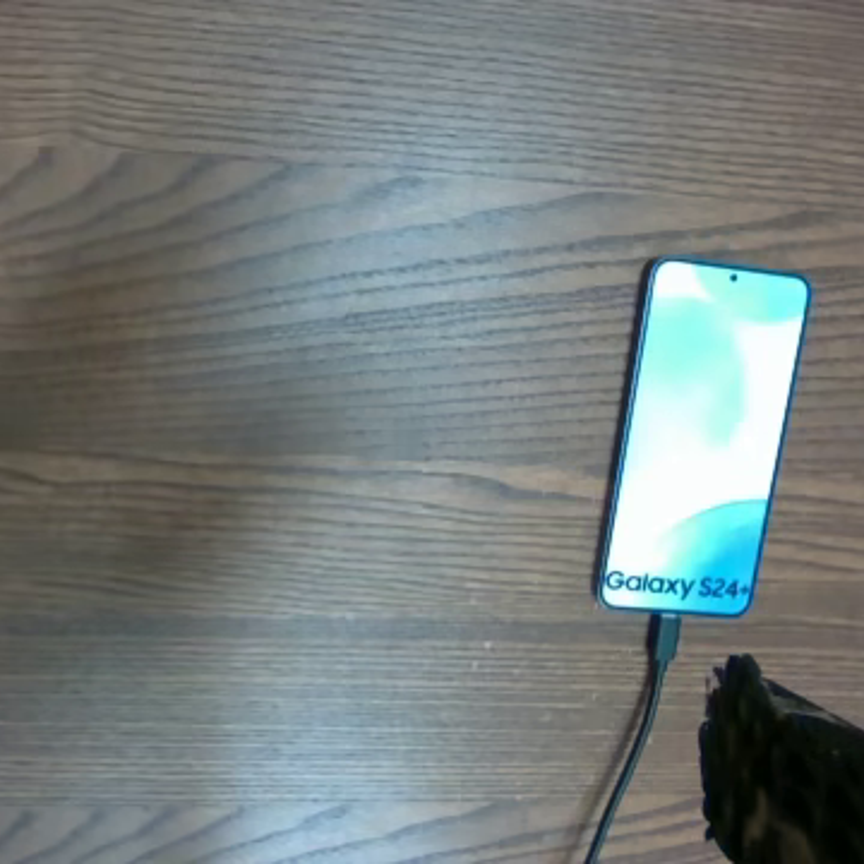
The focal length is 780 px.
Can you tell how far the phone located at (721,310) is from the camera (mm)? 336 mm
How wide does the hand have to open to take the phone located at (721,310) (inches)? 2.9 in
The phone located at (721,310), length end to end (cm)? 15.4 cm
